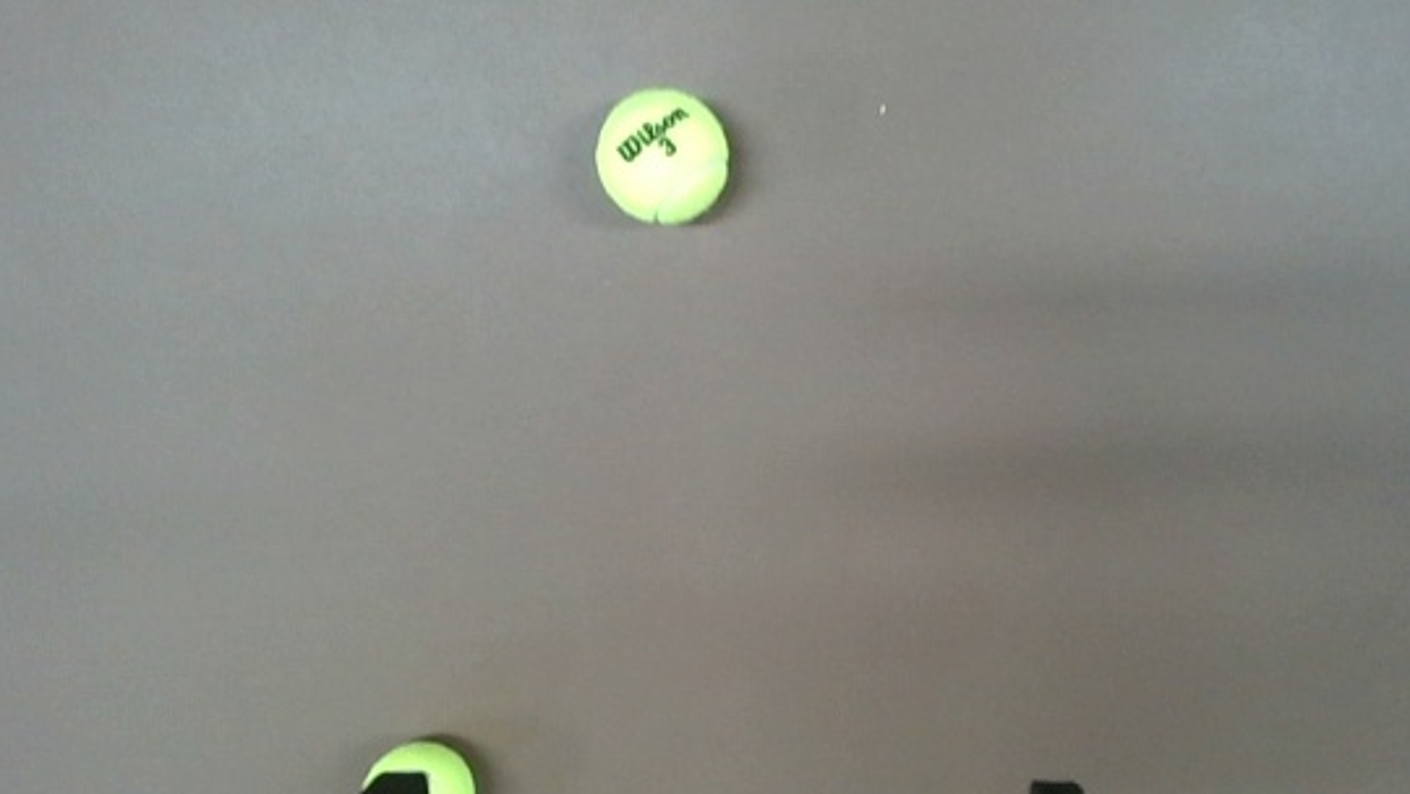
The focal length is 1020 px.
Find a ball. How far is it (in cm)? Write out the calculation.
Location: (661, 155)
Opposite edges: (661, 90), (661, 223)
Size in pixels = 223 − 90 = 133 px
Real size ≈ 6.6 cm
Depth = focal length × real size ÷ size in pixels = 1020 × 6.6 ÷ 133 = 50.6 cm
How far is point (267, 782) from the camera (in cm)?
66.1
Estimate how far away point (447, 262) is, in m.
0.58
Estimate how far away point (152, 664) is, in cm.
63.8
